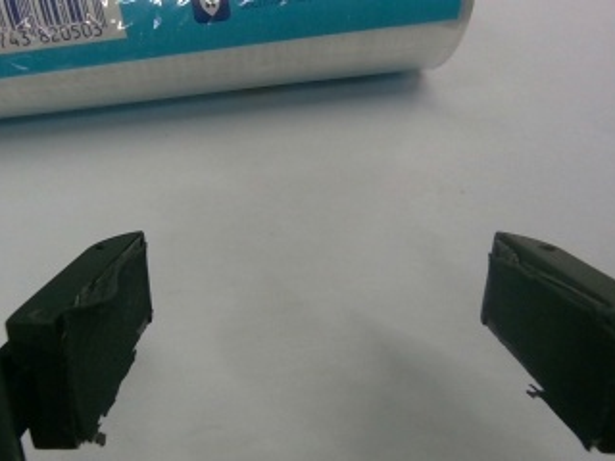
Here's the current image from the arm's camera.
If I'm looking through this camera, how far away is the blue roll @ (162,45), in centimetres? 13.9 cm
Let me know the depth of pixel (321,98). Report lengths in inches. 7.0 in
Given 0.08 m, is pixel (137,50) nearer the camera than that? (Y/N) N
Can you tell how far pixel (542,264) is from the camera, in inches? 3.2 in
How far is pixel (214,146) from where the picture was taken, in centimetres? 16.0 cm
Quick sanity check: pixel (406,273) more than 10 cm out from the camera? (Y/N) Y
